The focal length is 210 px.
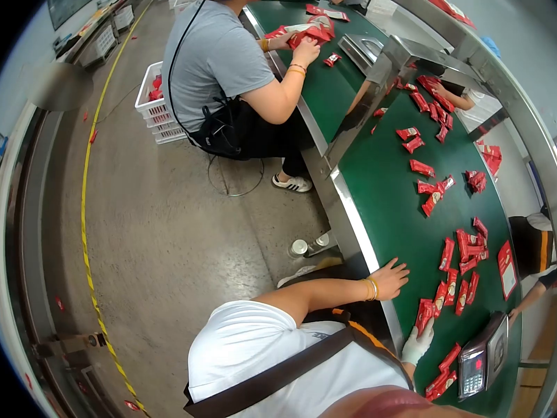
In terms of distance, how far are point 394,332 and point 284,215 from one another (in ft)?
2.85

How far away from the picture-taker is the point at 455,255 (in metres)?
0.61

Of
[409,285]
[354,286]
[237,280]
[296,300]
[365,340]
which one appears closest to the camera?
[365,340]

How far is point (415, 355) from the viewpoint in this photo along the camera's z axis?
42.0 cm

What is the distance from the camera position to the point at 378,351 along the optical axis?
0.25 meters

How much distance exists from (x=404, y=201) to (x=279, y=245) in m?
0.73

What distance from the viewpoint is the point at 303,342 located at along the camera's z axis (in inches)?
8.62

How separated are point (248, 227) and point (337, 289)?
80.6 centimetres

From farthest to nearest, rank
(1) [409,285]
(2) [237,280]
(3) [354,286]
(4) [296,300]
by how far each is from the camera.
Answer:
(2) [237,280] → (1) [409,285] → (3) [354,286] → (4) [296,300]

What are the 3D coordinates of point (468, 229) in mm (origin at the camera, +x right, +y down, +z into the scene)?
(810, 89, 648)

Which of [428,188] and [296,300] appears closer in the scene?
[296,300]

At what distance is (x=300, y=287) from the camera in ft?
1.38

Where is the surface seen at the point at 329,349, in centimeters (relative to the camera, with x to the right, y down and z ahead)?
(6.0, 17.7, 22.1)

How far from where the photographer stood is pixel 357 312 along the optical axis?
0.61 meters

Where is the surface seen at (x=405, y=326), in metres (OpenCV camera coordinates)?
(0.380, 0.367, 0.499)

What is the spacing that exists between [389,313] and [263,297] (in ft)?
1.35

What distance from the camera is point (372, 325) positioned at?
2.027 feet

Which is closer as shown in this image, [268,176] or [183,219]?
[183,219]

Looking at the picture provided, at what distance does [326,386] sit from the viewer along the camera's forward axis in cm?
16.0

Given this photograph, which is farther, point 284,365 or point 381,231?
point 381,231

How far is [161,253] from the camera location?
111.0cm

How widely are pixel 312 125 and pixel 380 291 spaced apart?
0.55 metres

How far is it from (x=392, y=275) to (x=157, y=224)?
1246 millimetres
